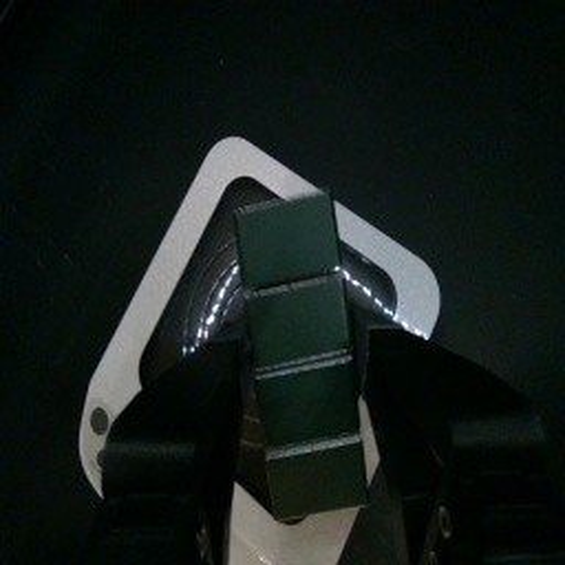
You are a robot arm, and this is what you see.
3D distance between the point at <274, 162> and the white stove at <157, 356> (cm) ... 11.2
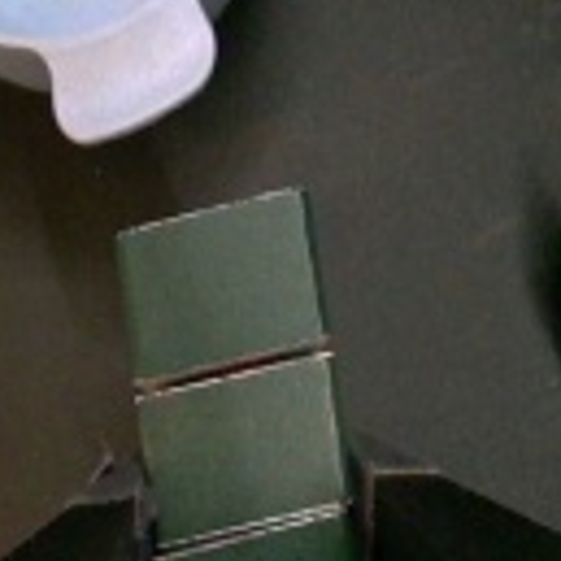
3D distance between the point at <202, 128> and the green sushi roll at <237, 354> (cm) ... 10.9
